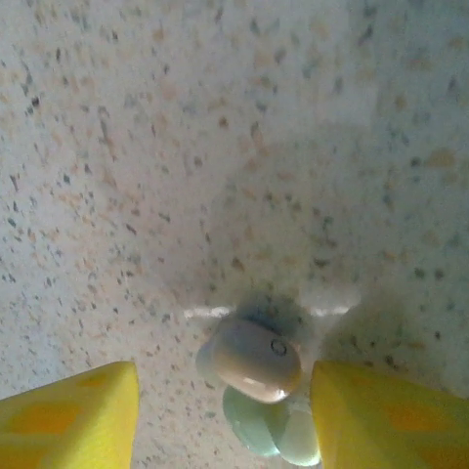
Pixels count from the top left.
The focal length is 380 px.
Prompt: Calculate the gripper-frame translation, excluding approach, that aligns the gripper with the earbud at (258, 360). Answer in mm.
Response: 8 to the right; 10 up

